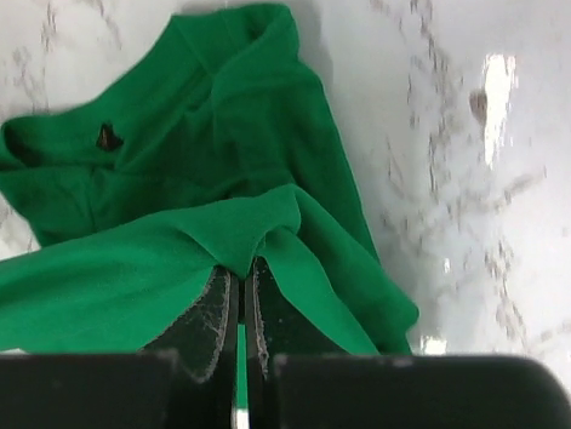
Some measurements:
What's the distance to the spot at (169, 167) from the camera position in centimetres? Just the number. -> 24.7
Give the depth of the spot at (534, 38) relative to the camera. (in centimetres) Just the number. -> 18.2
I'd like the distance from the camera to the spot at (546, 193). (in centimetres) Just the number. -> 20.9
how far between the spot at (169, 167) and the spot at (89, 192)
(in centimetres) Just the number. -> 5.6
From the camera, how far is the spot at (380, 72) in centimetres? Just the number. -> 20.2
How far is the spot at (525, 106) from where the picture was taken in centimetres? Just the number. -> 19.4
What's the z-distance of the spot at (89, 192) from the camera in centimetres? Just the number. -> 26.5
what is distance of the spot at (349, 285) to the camera
(in centimetres) Just the number. -> 22.1
